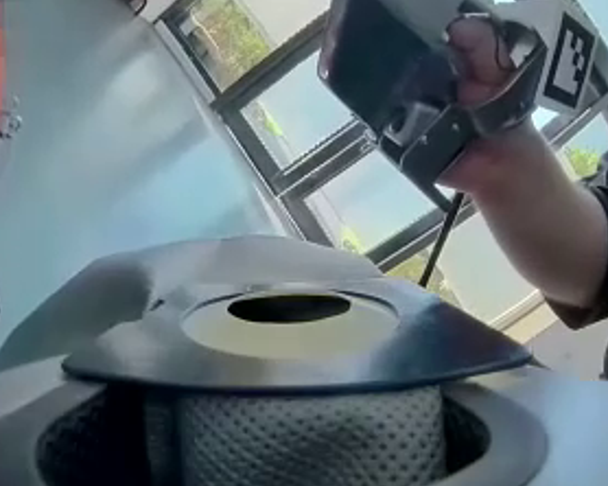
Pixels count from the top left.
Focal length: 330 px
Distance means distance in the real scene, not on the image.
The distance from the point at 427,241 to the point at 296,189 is 1.01 m.
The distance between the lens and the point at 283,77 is 2.13 m.
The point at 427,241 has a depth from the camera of 2.33 m.
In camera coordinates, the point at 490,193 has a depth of 0.23 m.
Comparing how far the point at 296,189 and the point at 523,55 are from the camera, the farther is the point at 296,189.
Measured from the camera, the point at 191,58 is 2.14 m away.
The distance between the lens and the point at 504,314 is 2.42 m.
